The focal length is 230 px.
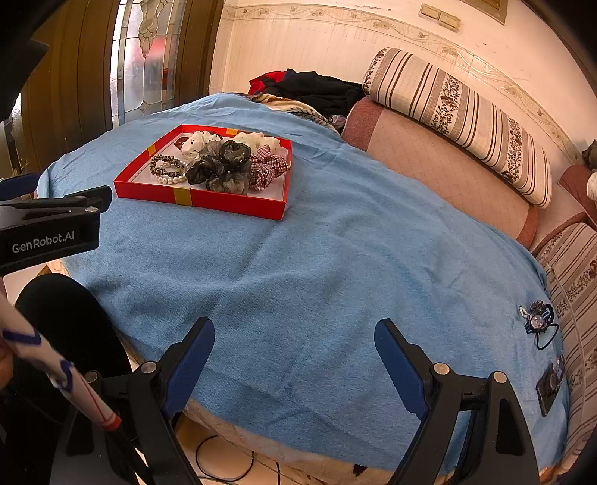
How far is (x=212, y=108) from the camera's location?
0.607m

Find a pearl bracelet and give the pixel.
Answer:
(172, 180)

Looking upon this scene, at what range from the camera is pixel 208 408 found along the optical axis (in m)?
0.149

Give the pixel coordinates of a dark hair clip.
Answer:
[550, 384]

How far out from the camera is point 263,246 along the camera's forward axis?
26.5 centimetres

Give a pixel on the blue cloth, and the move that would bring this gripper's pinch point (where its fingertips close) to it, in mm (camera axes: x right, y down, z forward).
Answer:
(317,261), offset (26, -32, 142)

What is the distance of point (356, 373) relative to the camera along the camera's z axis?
185 mm

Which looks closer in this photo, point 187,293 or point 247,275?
point 187,293

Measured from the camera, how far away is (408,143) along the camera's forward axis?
1.889 feet

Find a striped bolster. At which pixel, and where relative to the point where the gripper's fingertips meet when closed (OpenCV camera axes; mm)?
(459,119), offset (479, -439, 315)

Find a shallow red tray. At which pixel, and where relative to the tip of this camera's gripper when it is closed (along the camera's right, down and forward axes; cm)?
(202,200), offset (-12.2, -11.2, 14.7)

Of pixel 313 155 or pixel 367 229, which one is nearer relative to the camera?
pixel 367 229

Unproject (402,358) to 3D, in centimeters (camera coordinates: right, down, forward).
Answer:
(4.4, 4.1, 7.9)

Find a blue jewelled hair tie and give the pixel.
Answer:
(537, 321)

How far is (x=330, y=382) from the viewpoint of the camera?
0.581 feet

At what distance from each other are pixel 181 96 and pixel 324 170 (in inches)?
39.85

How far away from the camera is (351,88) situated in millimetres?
678

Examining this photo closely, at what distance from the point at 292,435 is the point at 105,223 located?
329 mm

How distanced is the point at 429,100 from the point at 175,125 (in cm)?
71.7

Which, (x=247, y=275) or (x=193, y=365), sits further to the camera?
(x=247, y=275)

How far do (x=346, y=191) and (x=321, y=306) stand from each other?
0.245m

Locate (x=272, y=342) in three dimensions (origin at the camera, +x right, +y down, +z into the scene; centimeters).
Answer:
(-2.0, 7.5, 19.3)

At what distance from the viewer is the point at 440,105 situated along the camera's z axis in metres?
0.455
